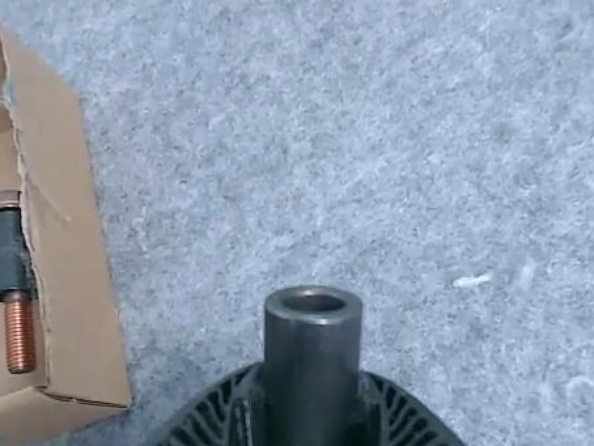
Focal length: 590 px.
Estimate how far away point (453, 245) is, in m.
0.215
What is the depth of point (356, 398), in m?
0.122
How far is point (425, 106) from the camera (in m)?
0.234
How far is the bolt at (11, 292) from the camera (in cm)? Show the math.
Real span ≈ 7.4 cm
Opposite edges: (3, 191), (18, 372)
Span in pixels = √((18 − 3)² + (372 − 191)²) = 182 px
Depth = focal length × real span ÷ span in pixels = 590 × 7.4 ÷ 182 = 24.0 cm
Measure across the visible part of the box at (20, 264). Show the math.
Real span ≈ 15.6 cm
Opposite edges: (20, 42), (20, 445)
Span in pixels = 445 − 42 = 403 px
